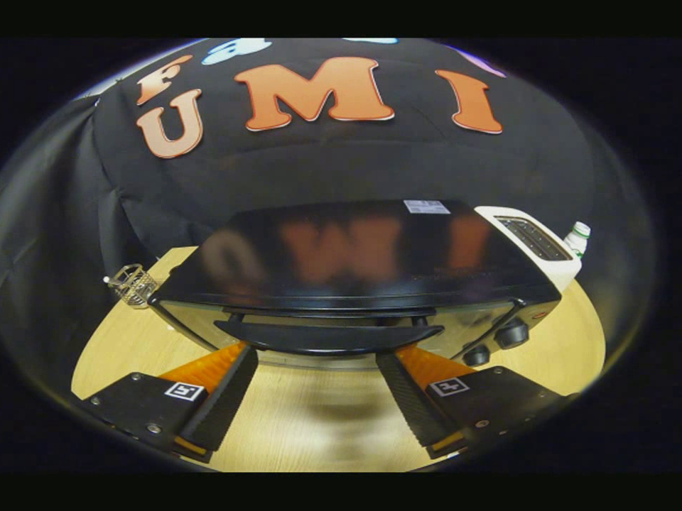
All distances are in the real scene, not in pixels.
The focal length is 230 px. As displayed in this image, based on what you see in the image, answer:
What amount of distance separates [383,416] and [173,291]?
28.6 centimetres

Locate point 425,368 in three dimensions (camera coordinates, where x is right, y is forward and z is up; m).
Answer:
(0.045, 0.099, -0.064)

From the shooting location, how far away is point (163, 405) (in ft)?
0.153

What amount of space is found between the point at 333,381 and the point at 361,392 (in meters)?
0.042

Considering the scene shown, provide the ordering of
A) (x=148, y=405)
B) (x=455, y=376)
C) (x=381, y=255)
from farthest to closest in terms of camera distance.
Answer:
(x=381, y=255) → (x=455, y=376) → (x=148, y=405)

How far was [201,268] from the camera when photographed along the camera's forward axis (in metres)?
0.197

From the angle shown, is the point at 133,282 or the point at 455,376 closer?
the point at 455,376

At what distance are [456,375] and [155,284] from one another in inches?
26.70

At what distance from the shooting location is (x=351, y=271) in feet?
0.576

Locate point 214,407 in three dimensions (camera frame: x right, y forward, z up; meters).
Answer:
(-0.048, 0.062, -0.069)

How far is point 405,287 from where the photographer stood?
0.154 metres

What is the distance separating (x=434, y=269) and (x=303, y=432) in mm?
266

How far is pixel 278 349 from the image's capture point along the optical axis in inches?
4.28

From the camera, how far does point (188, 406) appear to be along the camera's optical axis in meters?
0.052

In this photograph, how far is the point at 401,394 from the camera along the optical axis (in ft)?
0.306

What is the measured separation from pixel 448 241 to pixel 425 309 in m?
0.097

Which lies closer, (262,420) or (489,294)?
(489,294)

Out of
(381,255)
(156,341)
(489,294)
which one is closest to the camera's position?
(489,294)

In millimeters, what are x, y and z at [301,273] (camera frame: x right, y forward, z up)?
(-30, 178, -16)

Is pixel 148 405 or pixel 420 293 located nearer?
pixel 148 405

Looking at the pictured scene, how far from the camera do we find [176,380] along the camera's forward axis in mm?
72

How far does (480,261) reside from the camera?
171mm

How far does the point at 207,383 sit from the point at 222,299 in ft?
0.295
